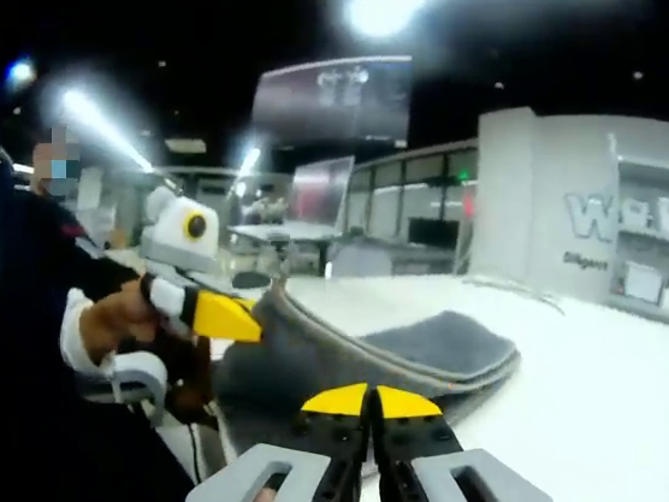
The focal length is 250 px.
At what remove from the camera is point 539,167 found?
6.752ft

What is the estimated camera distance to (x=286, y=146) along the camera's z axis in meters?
0.86

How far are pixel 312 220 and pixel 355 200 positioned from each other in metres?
5.01

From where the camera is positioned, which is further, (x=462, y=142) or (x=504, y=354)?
(x=462, y=142)

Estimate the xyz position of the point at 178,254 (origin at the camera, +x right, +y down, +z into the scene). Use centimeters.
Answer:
(-13.8, 0.1, 19.5)

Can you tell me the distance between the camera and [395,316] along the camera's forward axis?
47.4 cm

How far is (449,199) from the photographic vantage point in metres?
3.75

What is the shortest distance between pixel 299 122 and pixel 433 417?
0.94 meters

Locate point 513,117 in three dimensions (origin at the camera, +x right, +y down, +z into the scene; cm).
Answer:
(215.6, -174.3, 228.2)

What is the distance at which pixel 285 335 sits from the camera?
5.69 inches

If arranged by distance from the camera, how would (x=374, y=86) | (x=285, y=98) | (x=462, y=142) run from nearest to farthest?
1. (x=374, y=86)
2. (x=285, y=98)
3. (x=462, y=142)

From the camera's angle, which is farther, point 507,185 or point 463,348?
point 507,185

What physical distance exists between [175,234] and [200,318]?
0.305 feet

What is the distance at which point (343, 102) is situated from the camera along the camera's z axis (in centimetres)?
76.3

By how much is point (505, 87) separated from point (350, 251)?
277.6cm

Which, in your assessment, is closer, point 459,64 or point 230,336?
point 230,336

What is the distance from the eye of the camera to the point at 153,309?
196 mm

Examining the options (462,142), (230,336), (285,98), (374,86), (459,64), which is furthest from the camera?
(462,142)

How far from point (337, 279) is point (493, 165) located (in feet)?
9.61

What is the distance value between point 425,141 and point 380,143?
406.8cm

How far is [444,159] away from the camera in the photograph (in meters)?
3.78

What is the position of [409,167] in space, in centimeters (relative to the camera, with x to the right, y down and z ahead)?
(139.2, -159.8, 451.6)

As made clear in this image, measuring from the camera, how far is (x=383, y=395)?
91 mm
